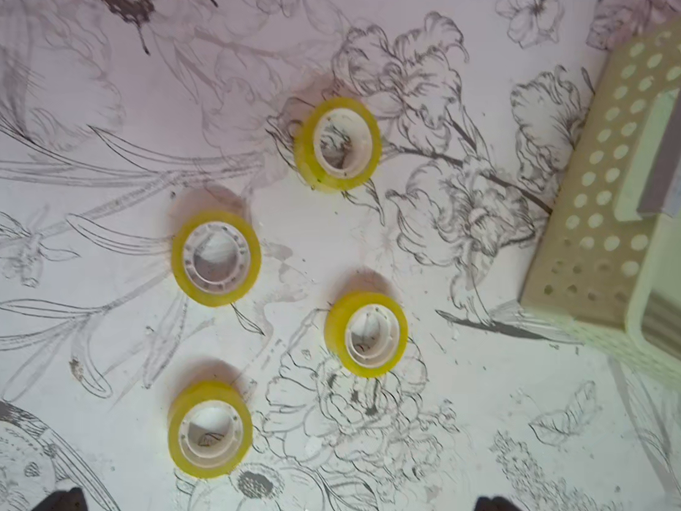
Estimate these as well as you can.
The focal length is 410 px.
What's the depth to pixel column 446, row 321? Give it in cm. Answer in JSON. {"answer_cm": 29.0}
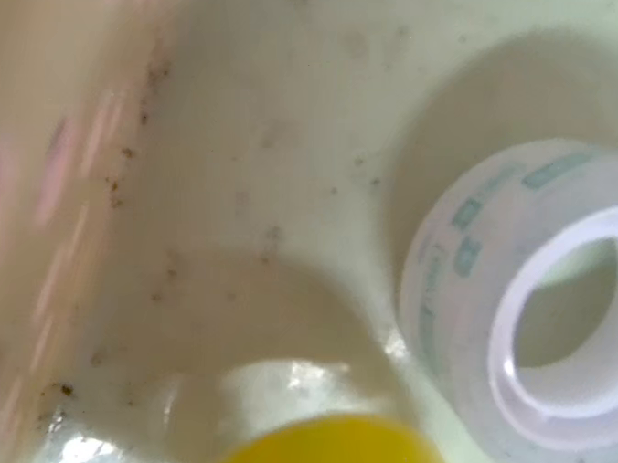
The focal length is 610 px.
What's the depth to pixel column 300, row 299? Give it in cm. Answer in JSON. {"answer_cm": 10.0}
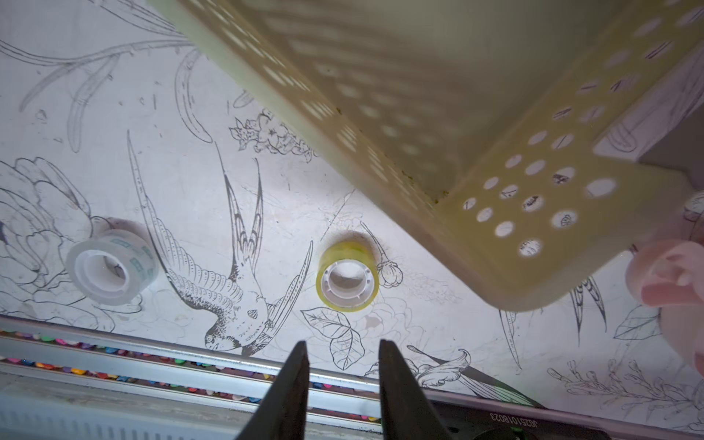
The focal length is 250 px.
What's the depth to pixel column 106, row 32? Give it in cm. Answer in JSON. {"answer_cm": 13.6}
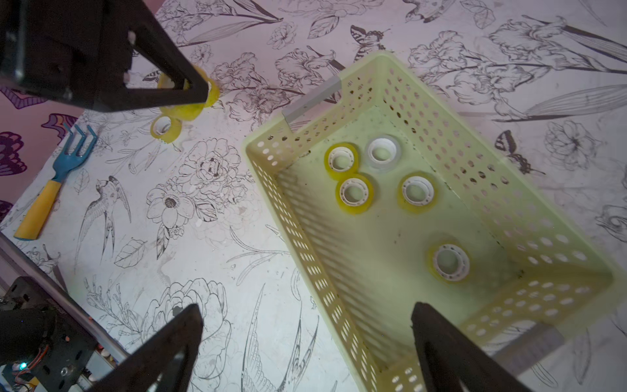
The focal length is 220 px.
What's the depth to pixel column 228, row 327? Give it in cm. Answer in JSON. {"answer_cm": 28.3}
